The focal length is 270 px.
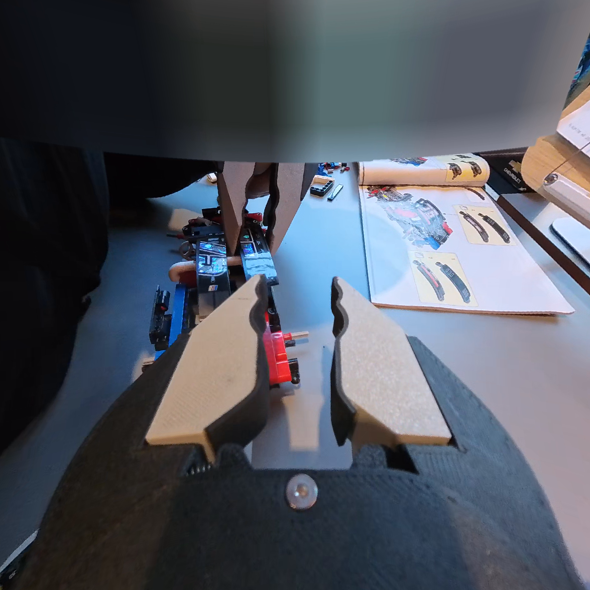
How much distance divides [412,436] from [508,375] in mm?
224

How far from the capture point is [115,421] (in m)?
0.066

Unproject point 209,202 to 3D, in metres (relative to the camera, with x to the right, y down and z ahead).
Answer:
(-0.126, -0.136, 0.409)

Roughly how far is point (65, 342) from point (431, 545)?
0.297 m

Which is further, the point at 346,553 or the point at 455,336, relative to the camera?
the point at 455,336

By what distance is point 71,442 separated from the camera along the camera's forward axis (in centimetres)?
19.2

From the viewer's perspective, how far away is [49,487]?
17.4 centimetres

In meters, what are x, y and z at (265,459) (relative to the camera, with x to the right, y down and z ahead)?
(-0.020, 0.114, 0.183)

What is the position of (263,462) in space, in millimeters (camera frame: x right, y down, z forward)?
(-21, 115, 182)

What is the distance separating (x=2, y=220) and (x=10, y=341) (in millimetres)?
80

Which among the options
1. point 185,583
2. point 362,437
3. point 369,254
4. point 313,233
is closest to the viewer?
point 185,583

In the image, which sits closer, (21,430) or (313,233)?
(21,430)

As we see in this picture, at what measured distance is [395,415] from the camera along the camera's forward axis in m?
0.066

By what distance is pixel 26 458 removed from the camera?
186 millimetres

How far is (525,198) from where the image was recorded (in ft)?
1.348

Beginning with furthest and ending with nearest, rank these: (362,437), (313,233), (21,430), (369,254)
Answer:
(313,233)
(369,254)
(21,430)
(362,437)

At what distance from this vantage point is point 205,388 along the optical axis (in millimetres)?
74

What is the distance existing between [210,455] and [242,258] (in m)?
0.167

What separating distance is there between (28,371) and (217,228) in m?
0.179

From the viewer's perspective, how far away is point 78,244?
24.1 centimetres

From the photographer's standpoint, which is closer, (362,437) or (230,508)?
(230,508)

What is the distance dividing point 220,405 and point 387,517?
0.144ft

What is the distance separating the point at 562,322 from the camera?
257 mm
